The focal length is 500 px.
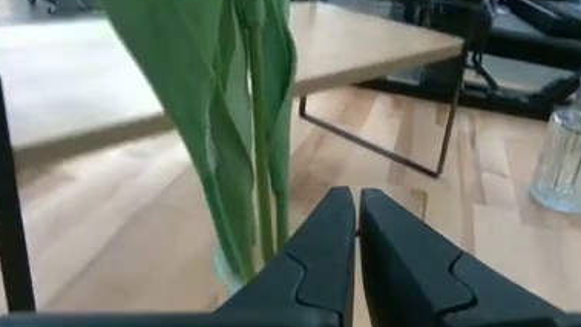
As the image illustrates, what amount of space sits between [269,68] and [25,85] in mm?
190

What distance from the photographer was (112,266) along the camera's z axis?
382mm

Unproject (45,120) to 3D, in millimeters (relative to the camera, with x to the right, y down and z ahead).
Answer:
(-119, -21, 244)

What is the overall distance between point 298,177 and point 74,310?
255mm

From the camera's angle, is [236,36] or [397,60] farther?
[397,60]

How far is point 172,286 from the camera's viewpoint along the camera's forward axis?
1.205ft

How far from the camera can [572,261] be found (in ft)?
1.42

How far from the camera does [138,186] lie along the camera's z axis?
0.48m

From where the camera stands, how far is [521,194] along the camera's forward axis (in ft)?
1.75

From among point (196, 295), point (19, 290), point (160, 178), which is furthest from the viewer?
point (160, 178)

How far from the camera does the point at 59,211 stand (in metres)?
0.44

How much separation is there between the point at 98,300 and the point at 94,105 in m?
0.15

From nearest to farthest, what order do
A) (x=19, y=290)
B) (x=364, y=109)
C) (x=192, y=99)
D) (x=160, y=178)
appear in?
(x=192, y=99)
(x=19, y=290)
(x=160, y=178)
(x=364, y=109)

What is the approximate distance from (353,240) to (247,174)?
0.264 feet

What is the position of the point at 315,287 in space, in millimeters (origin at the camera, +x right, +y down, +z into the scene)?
(3, 16, 65)

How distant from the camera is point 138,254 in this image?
39.6 cm

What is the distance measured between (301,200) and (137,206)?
0.15 metres

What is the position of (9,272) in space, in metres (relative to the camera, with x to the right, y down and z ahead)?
(-0.123, 0.047, 0.226)

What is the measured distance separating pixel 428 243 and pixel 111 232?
1.250 ft

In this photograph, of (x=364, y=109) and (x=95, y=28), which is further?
(x=364, y=109)

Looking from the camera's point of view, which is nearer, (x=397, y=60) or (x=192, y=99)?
(x=192, y=99)

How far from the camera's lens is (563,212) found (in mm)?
508

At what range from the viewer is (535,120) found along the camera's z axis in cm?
73.2
